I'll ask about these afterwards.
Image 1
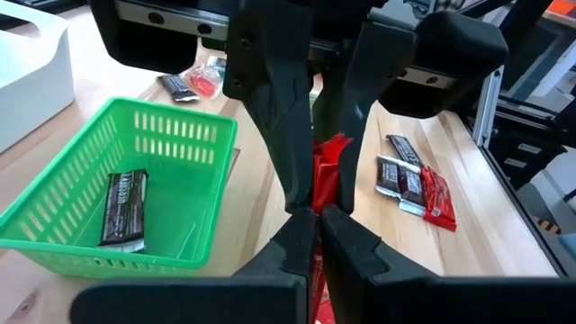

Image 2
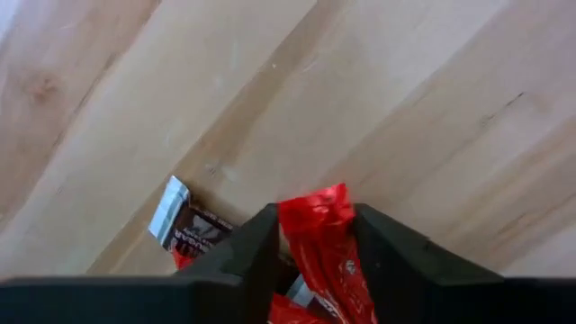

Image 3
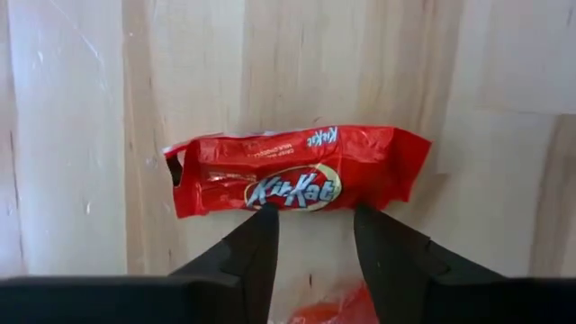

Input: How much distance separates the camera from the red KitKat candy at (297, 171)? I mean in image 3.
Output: Approximately 3.9 inches
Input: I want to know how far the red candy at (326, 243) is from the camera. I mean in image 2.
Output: Approximately 4.2 inches
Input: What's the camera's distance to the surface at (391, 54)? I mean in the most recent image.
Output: Approximately 4.1 inches
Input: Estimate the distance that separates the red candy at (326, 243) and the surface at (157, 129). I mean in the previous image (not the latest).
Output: Approximately 3.3 inches
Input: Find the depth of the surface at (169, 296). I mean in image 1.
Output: Approximately 1.4 inches
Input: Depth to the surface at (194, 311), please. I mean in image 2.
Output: Approximately 1.4 inches
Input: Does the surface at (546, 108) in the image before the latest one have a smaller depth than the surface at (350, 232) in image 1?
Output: No
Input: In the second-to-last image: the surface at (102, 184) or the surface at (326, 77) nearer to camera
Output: The surface at (326, 77)
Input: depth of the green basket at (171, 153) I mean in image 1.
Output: Approximately 11.2 inches
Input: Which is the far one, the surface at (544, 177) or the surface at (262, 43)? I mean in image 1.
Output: The surface at (544, 177)
